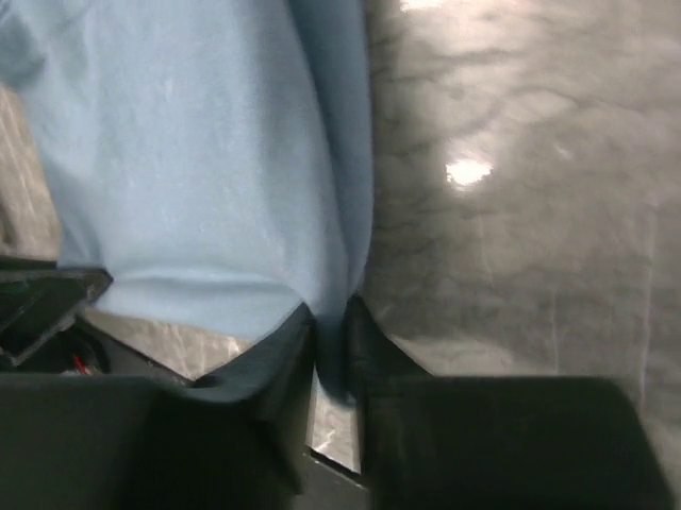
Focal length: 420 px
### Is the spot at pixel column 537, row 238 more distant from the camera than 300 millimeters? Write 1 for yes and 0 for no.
0

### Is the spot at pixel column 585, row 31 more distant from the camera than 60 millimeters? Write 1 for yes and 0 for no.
1

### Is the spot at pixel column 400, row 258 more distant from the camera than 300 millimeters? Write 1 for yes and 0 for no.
0

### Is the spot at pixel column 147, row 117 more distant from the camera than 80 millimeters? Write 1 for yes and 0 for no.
1

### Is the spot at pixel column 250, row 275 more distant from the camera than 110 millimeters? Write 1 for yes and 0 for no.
1

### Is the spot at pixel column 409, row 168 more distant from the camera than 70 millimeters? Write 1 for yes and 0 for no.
1

